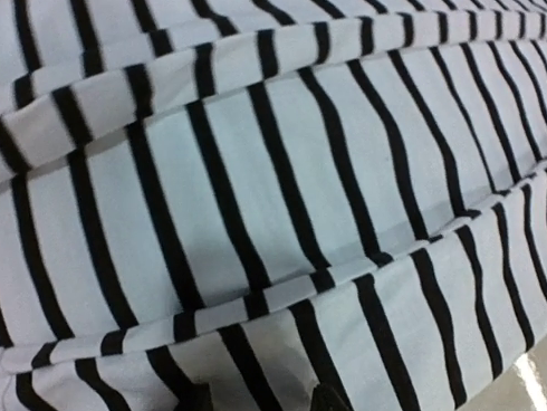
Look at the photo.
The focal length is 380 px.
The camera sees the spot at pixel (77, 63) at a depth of 0.10 meters.
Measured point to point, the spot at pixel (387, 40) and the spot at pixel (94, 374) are 0.15 meters apart.
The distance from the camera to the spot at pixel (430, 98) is 0.13 meters.
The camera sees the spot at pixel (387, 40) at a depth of 0.13 meters.
